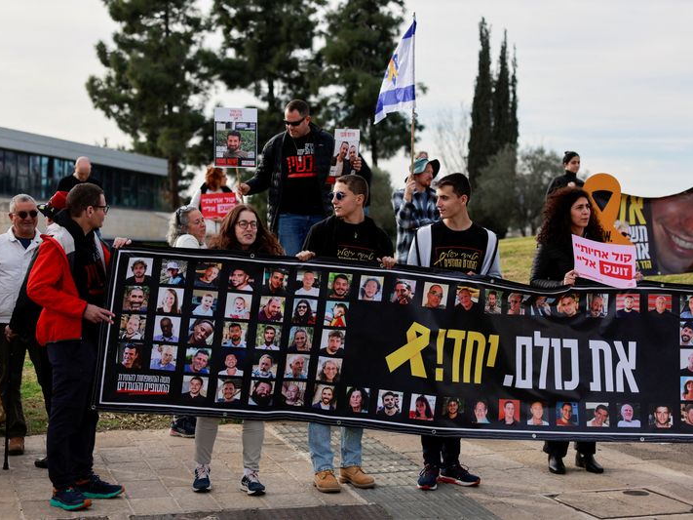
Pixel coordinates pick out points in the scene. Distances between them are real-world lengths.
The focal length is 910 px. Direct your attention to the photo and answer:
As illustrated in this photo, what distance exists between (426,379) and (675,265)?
992cm

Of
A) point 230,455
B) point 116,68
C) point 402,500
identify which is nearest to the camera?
point 402,500

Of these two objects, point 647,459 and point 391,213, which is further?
point 391,213

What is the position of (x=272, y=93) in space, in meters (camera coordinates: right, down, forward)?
(-3.47, -7.80, 42.40)

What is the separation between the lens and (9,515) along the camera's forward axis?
5.38 metres

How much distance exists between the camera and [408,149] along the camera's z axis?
138 feet

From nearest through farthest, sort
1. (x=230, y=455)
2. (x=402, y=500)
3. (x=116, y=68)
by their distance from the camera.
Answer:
(x=402, y=500)
(x=230, y=455)
(x=116, y=68)

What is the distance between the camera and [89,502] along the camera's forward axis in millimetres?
5570

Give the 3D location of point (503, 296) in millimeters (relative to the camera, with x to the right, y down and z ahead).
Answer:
(1073, 247, 6184)

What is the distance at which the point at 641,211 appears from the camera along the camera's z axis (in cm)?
1469

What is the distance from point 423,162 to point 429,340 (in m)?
3.75

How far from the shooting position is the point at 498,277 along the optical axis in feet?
20.4

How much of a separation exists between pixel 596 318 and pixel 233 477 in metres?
2.77

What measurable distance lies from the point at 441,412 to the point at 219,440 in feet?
7.63

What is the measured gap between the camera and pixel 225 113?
9.72 m

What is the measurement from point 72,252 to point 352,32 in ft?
118

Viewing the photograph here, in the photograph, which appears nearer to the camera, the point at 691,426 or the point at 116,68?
the point at 691,426

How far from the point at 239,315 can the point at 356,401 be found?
0.95 m

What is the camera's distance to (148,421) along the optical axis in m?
8.18

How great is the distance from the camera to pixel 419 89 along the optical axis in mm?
39791

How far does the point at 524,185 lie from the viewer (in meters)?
53.0

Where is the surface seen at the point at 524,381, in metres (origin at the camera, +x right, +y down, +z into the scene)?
(1.22, 0.83, 6.16)

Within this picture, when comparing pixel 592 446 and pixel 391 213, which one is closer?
pixel 592 446
